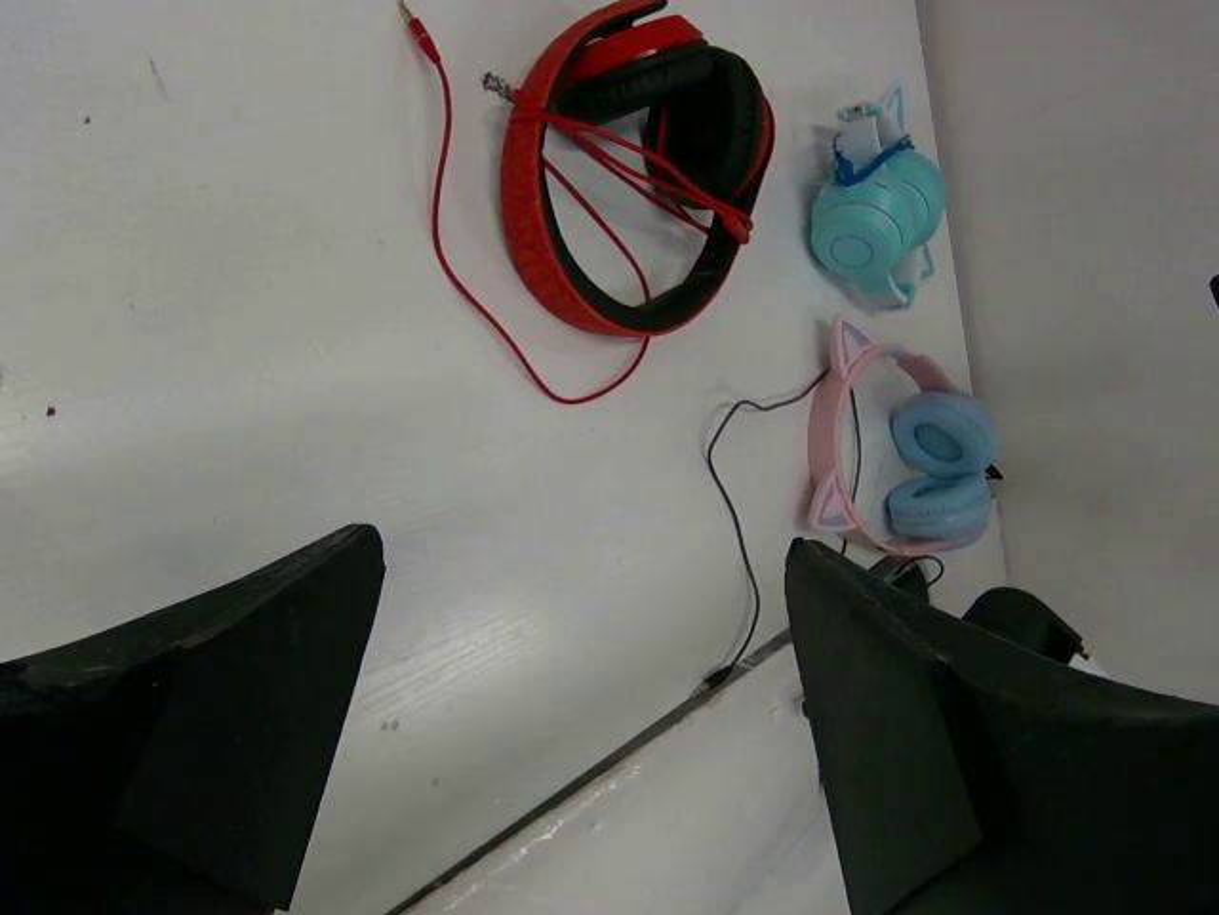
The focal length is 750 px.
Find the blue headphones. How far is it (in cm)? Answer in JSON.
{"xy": [879, 218], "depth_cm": 54.7}
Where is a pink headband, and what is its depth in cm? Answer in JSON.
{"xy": [852, 351], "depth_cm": 60.0}
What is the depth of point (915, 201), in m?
0.568
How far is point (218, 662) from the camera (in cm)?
9.1
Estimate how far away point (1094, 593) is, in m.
0.774
